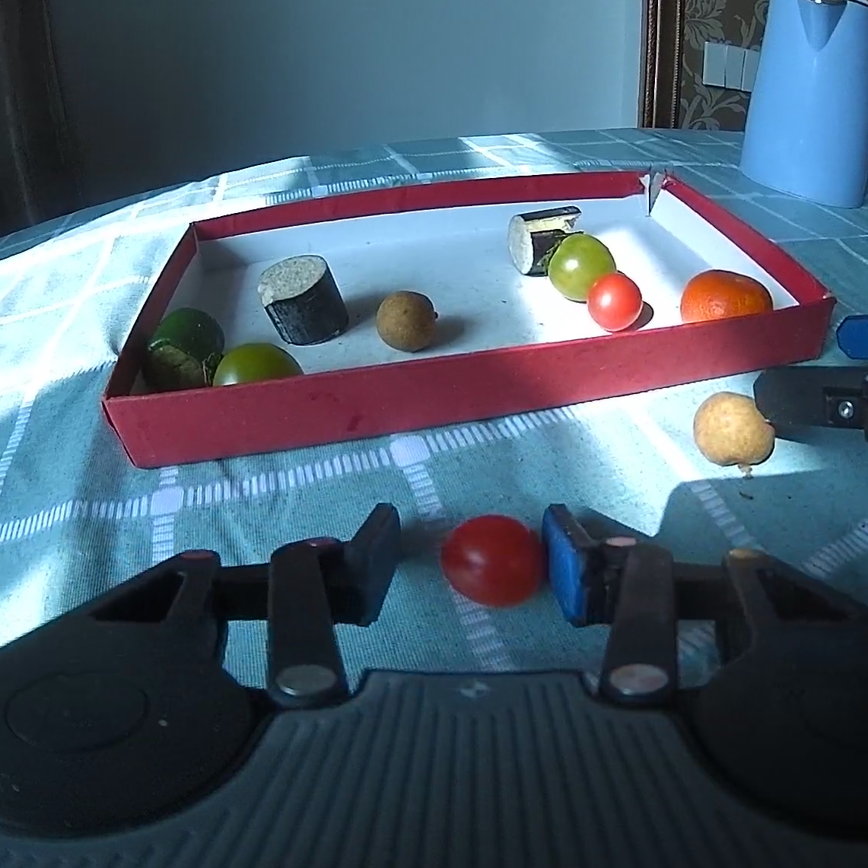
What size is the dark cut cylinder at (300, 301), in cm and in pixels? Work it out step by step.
Physical size ≈ 3.3 cm
Edges: (268, 316), (336, 286)
Apparent size = sqrt((336 - 268)^2 + (316 - 286)^2) = 74 px
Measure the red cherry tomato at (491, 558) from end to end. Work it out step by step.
Physical size ≈ 2.6 cm
Edges: (458, 525), (529, 596)
Apparent size = sqrt((529 - 458)^2 + (596 - 525)^2) = 100 px
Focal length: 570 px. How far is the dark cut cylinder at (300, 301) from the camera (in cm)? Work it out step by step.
Distance from the camera = focal length * physical size / apparent size = 570 * 3.3 / 74 = 25.4 cm
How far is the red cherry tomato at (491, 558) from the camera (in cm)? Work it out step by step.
Distance from the camera = focal length * physical size / apparent size = 570 * 2.6 / 100 = 14.8 cm
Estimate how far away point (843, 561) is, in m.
0.148
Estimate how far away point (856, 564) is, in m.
0.145
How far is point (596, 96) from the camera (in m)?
1.030
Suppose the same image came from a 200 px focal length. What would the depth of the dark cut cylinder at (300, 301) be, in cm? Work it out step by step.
Distance from the camera = focal length * physical size / apparent size = 200 * 3.3 / 74 = 8.9 cm
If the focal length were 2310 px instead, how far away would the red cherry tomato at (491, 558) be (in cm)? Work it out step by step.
Distance from the camera = focal length * physical size / apparent size = 2310 * 2.6 / 100 = 60.1 cm
